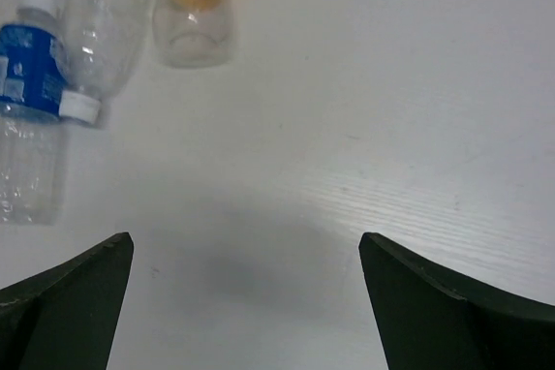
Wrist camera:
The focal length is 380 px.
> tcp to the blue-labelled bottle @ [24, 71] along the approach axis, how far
around 19.7 cm
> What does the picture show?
Clear plastic bottles or containers lie at the upper left of a pale surface, with two dark gripper fingers at the bottom.
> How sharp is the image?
Slightly blurry and soft.
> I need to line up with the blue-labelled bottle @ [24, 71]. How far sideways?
18.3 cm left
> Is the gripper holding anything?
No, there is nothing between its fingers.
